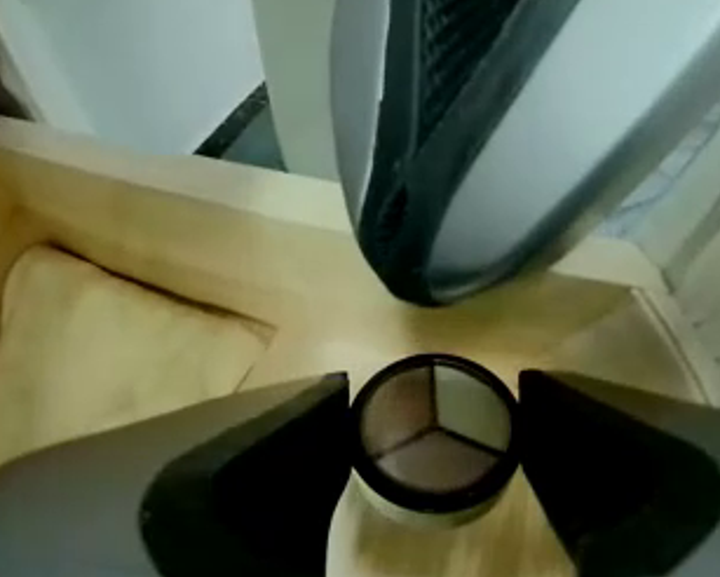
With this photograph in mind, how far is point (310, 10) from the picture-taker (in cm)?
53.9

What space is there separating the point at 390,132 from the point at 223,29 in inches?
39.51

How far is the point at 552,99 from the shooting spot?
1.90 inches

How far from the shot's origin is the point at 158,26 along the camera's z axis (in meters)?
0.60

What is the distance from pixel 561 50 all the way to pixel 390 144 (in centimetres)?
4.1

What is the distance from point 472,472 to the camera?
7.0cm

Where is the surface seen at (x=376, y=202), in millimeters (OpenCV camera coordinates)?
(3, -20, 80)

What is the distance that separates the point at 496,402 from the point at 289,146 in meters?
0.88

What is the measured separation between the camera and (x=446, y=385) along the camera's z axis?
0.08 m

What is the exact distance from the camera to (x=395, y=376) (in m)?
0.09

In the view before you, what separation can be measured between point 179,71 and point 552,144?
37.69 inches

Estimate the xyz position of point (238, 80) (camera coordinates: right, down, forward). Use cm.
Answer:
(-37.9, -57.6, 90.7)

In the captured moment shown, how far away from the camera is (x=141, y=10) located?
551 mm

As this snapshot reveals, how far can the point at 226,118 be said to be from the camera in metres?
0.94

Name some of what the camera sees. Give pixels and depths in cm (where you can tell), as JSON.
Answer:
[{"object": "soft beige pouch", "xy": [97, 355]}, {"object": "small round makeup pot", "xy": [435, 442], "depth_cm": 7.6}]
